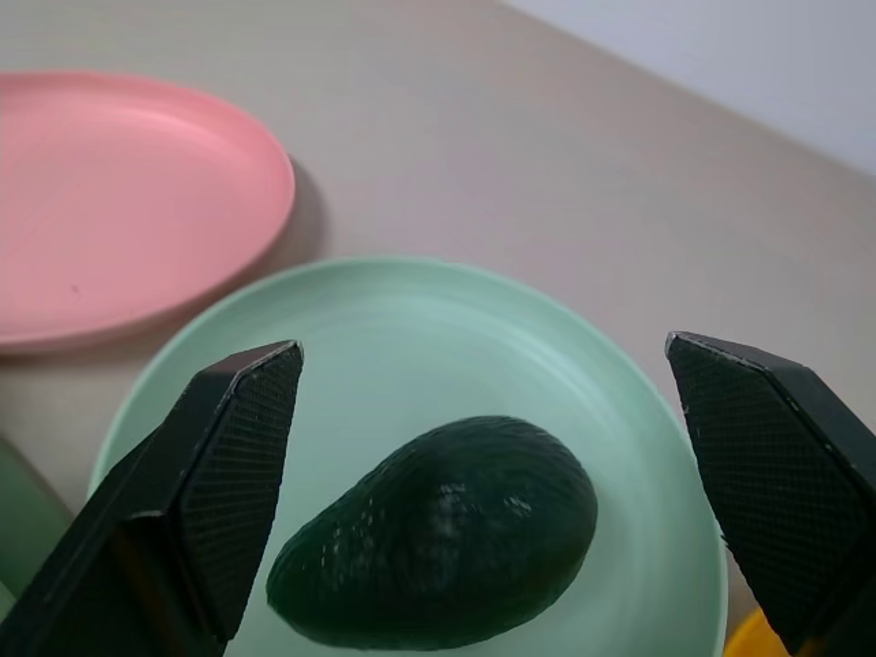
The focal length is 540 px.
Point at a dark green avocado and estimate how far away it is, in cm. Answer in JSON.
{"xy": [438, 548], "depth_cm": 12.0}
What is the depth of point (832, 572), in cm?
6.2
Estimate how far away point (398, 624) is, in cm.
11.8
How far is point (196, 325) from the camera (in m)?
0.183
